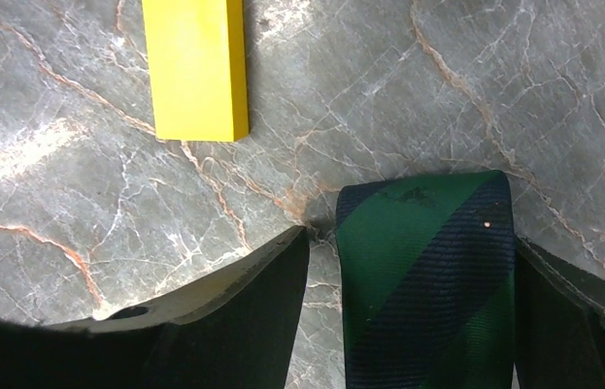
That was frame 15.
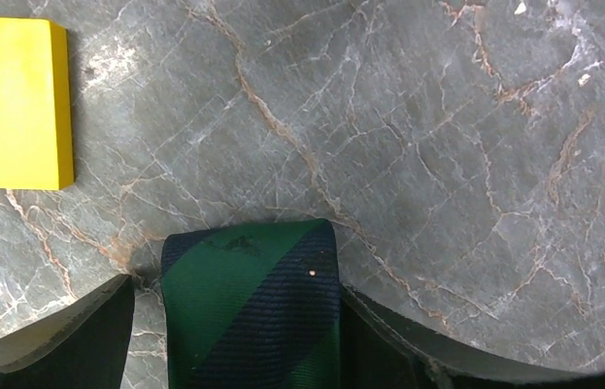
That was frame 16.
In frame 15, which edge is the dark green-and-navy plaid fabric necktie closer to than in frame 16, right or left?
Right
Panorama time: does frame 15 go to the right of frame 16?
No
